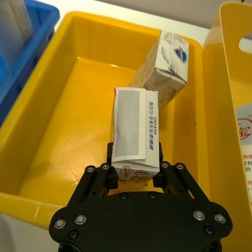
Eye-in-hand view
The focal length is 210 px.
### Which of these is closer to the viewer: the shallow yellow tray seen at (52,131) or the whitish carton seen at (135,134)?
whitish carton

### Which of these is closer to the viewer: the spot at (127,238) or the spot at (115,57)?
spot at (127,238)

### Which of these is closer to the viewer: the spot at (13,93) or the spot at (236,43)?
spot at (13,93)

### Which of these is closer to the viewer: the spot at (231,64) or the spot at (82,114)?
spot at (82,114)

